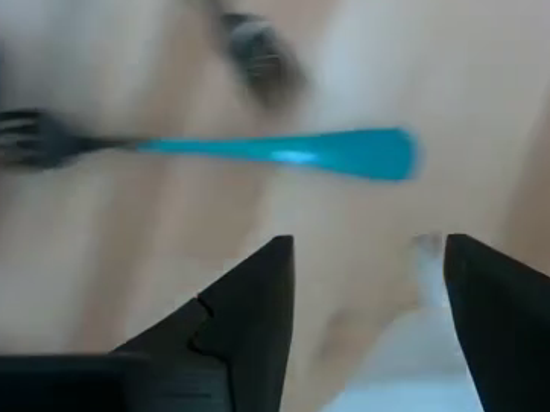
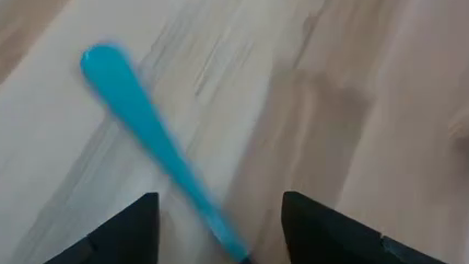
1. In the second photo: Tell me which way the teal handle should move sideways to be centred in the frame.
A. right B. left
A
